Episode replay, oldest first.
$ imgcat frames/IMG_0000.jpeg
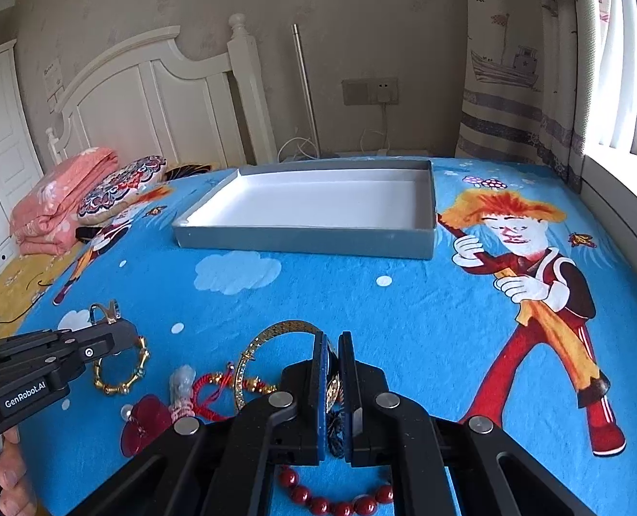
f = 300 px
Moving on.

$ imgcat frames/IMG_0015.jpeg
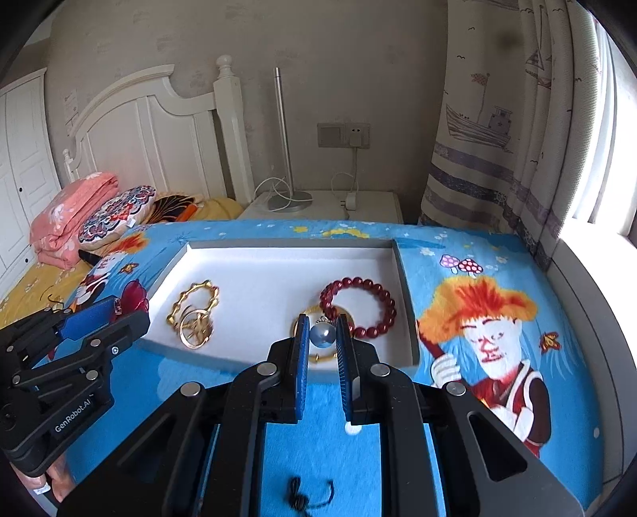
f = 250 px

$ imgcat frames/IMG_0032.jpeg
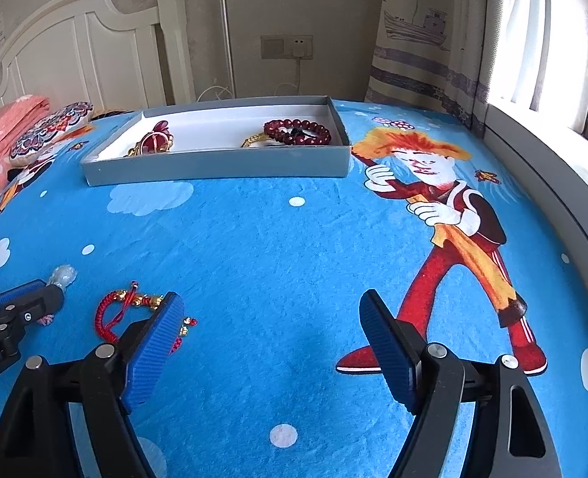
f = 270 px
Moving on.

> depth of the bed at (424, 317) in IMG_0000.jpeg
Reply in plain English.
Roughly 20.4cm.
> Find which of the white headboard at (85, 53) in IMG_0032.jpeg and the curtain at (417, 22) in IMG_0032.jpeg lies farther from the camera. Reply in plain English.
The white headboard sits farther back.
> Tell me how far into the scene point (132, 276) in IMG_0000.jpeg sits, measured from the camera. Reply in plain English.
Close to 31.7cm.
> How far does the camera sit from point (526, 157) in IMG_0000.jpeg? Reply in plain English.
It's about 50.4cm away.
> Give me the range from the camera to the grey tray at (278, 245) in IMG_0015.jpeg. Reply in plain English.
I'd say 31.0cm.
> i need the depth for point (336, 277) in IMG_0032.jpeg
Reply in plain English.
Somewhere near 16.8cm.
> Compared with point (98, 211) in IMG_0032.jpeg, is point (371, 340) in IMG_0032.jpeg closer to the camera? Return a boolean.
True
